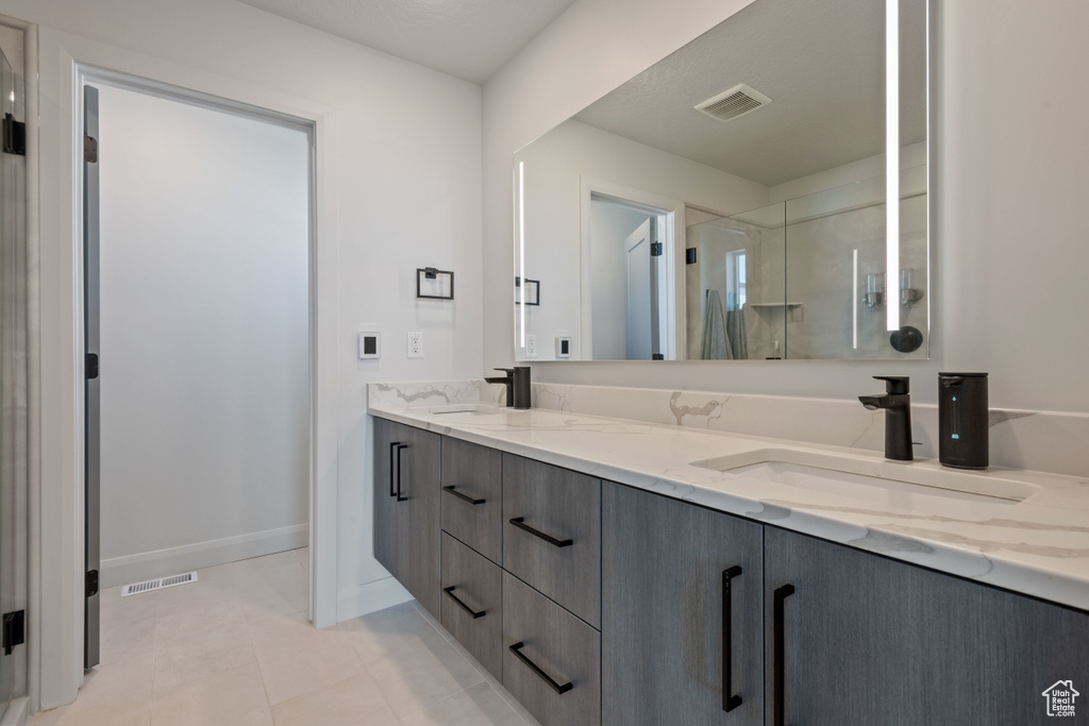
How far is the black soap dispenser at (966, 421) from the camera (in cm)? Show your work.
Edge pixels: (963, 372), (963, 469)
Physical size ~ 17.1 cm
Size in pixels = 469 - 372 = 97 px
Focal length ~ 520 px
Depth = focal length * physical size / size in pixels = 520 * 17.1 / 97 = 91.7 cm
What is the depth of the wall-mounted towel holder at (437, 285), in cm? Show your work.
Edge pixels: (416, 284), (454, 284)
Physical size ~ 16.8 cm
Size in pixels = 454 - 416 = 38 px
Depth = focal length * physical size / size in pixels = 520 * 16.8 / 38 = 229.9 cm
